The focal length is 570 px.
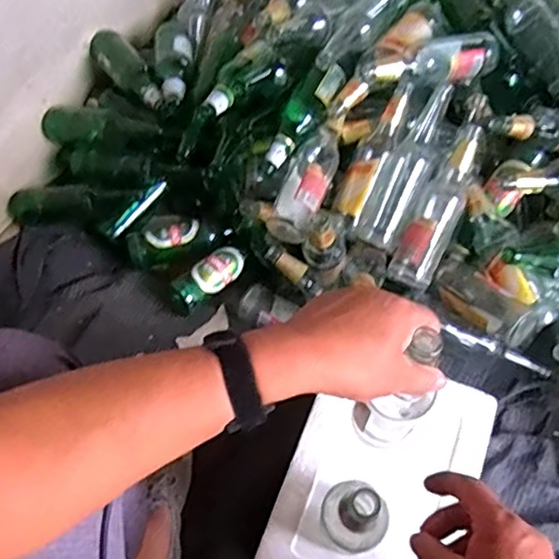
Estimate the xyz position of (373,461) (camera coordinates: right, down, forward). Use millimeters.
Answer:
(122, 235, 740)

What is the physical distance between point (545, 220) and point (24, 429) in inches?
35.77

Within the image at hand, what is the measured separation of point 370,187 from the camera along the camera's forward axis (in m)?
0.931

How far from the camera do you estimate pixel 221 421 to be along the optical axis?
1.216 ft

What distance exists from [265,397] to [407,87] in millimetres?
697

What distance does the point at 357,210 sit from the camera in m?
0.941

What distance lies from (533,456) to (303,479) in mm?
366

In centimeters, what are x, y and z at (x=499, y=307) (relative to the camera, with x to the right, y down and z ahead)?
(34.3, 4.3, 89.5)

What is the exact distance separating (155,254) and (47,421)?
731 mm

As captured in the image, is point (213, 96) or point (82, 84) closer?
point (213, 96)

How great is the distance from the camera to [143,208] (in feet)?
3.482

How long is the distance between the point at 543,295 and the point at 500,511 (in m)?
0.549

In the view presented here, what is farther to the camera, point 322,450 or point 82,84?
point 82,84

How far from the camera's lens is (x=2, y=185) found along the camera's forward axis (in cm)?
103.6

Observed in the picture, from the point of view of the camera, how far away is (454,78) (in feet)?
3.046

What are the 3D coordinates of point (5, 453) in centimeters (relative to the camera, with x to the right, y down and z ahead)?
(-14.7, 9.3, 30.7)

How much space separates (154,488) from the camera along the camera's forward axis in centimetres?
77.2

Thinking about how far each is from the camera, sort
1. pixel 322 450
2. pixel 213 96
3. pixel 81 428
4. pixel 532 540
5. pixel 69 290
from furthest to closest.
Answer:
pixel 69 290, pixel 213 96, pixel 322 450, pixel 532 540, pixel 81 428

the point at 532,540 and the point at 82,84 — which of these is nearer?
the point at 532,540

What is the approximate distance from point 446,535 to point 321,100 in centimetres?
68.3

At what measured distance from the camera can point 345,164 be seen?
0.993 m

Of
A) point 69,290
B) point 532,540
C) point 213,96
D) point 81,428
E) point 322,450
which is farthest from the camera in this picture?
point 69,290

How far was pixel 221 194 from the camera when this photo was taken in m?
1.093
